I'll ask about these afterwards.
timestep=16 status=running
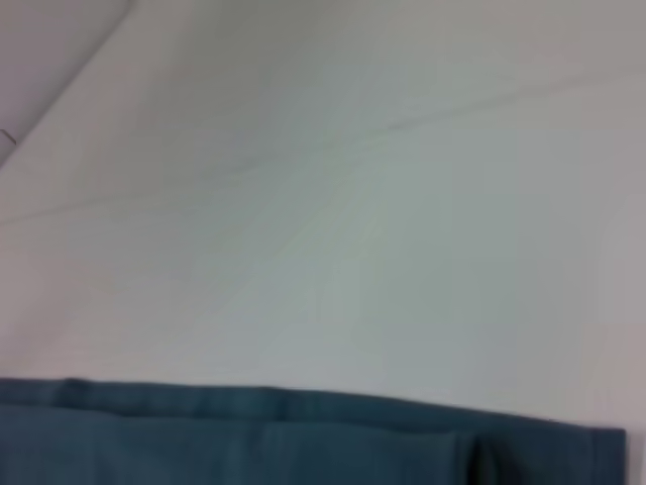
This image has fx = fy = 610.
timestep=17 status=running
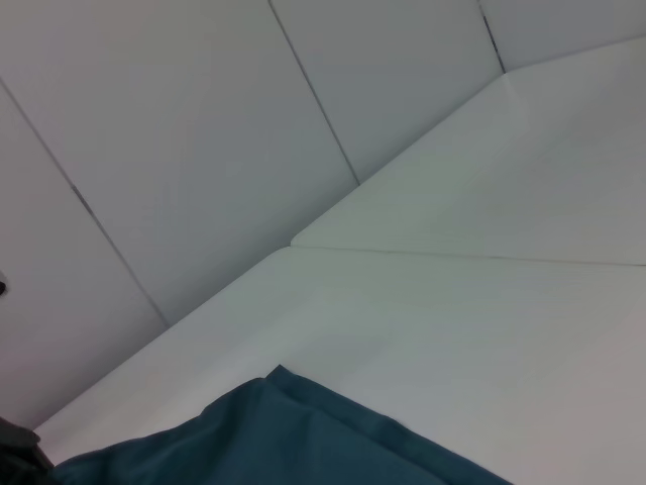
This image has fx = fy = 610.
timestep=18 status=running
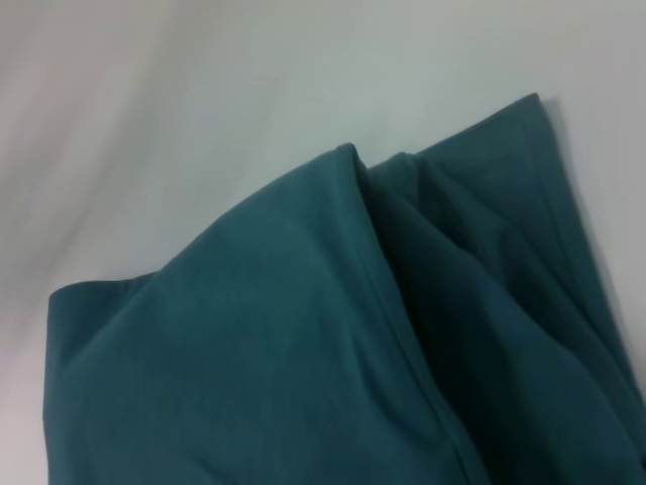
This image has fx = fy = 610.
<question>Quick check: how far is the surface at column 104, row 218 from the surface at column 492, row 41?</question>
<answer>29 cm</answer>
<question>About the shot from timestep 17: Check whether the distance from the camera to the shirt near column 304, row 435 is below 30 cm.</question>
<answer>No</answer>
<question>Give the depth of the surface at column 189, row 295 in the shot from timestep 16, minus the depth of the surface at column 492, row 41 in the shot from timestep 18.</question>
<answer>16 cm</answer>
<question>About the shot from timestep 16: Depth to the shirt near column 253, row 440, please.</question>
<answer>32 cm</answer>
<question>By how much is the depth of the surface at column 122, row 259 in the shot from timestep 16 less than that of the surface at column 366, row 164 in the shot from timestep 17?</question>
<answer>52 cm</answer>
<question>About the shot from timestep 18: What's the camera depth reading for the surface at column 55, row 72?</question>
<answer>58 cm</answer>
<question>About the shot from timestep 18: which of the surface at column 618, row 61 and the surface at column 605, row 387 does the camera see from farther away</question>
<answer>The surface at column 618, row 61</answer>
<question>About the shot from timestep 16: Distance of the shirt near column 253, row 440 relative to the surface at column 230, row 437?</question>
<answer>2 cm</answer>
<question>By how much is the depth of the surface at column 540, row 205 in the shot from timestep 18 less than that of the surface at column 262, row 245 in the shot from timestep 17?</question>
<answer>74 cm</answer>
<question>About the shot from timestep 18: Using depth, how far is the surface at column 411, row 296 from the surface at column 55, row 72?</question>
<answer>48 cm</answer>
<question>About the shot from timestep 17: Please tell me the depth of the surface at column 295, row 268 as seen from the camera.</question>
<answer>83 cm</answer>
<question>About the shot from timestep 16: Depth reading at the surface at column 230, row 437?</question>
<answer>33 cm</answer>
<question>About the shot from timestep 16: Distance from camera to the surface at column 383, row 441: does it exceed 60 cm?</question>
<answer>No</answer>
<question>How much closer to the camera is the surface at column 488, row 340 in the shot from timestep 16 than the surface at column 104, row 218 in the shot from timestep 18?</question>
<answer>14 cm</answer>
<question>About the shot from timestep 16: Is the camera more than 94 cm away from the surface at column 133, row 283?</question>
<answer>No</answer>
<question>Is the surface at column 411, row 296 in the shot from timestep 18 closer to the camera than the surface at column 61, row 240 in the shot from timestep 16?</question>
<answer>Yes</answer>
